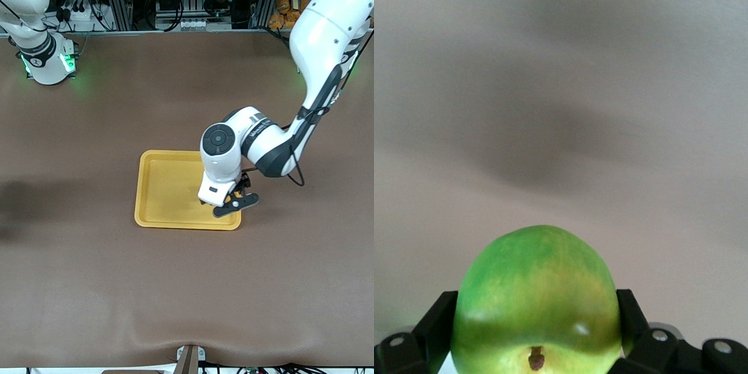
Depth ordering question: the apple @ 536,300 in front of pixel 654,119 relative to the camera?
yes

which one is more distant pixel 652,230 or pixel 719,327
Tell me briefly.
In this photo, of pixel 652,230 and pixel 719,327, the more distant one is pixel 719,327.

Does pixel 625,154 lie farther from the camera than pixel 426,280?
no

